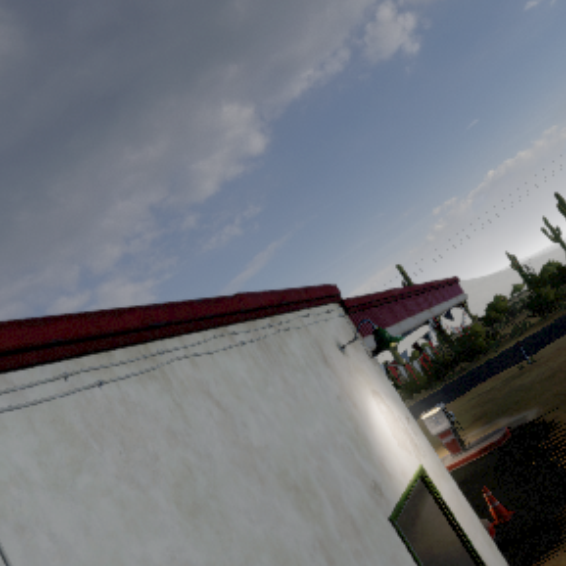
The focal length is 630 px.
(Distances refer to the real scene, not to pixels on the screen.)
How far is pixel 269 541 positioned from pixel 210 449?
0.73 metres

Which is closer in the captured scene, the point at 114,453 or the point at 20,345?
the point at 20,345

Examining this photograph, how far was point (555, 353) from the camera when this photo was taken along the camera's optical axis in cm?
2527

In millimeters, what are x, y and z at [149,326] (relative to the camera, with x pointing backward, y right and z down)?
(-4357, -948, 319)

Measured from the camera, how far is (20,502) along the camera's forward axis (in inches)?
109

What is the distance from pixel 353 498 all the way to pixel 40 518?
11.1 ft

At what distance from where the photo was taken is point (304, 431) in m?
5.55

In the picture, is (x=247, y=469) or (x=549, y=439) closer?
(x=247, y=469)

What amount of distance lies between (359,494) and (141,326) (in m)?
2.74

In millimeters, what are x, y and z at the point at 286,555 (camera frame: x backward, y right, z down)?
(-4225, 18, 1885)

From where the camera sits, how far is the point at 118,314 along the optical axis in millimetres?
4129

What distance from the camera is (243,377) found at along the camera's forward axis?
17.2 ft

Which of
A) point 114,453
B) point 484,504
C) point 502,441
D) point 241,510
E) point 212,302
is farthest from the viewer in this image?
point 502,441

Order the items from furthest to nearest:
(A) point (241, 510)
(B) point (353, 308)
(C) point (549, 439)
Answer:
(C) point (549, 439), (B) point (353, 308), (A) point (241, 510)

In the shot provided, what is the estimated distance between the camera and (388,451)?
6946 millimetres

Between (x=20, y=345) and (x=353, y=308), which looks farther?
(x=353, y=308)

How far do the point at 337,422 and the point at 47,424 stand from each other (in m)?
3.63

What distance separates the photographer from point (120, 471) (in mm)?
3409

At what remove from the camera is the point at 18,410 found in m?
3.08

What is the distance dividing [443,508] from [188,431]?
14.4 feet

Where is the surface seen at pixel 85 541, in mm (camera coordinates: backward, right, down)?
(-2936, -966, 1265)

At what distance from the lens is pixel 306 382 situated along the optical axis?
6.21m

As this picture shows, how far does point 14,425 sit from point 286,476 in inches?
95.4
